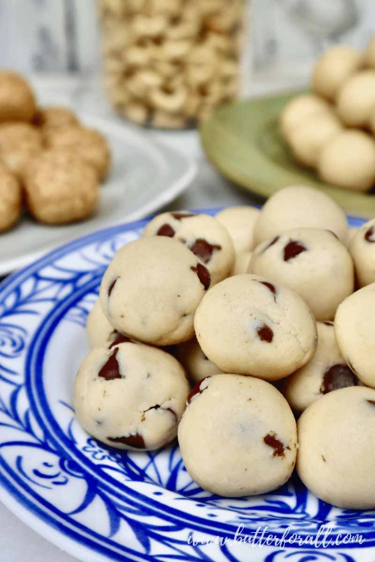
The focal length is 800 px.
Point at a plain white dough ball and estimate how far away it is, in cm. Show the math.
Pixel: (335, 69)
Edge pixels: (315, 92), (354, 47)
Span in pixels = sqrt((354 - 315)**2 + (92 - 47)**2) = 60 px
Real span ~ 2.9 cm
Distance from the camera = focal length * real span / span in pixels = 800 * 2.9 / 60 = 38.7 cm
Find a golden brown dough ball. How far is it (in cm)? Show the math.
Pixel: (61, 187)
Edge pixels: (36, 158), (85, 217)
Span in pixels = sqrt((85 - 36)**2 + (217 - 158)**2) = 77 px
Real span ~ 3.2 cm
Distance from the camera = focal length * real span / span in pixels = 800 * 3.2 / 77 = 33.2 cm
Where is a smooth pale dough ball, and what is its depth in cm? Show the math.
Pixel: (237, 436)
Edge pixels: (209, 377), (265, 492)
Span in pixels = sqrt((265 - 209)**2 + (492 - 377)**2) = 128 px
Real span ~ 3.3 cm
Distance from the camera = focal length * real span / span in pixels = 800 * 3.3 / 128 = 20.6 cm
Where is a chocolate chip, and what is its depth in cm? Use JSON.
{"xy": [338, 378], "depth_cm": 21.9}
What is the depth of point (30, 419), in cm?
21.7
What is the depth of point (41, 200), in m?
0.33
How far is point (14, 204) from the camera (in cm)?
32.6
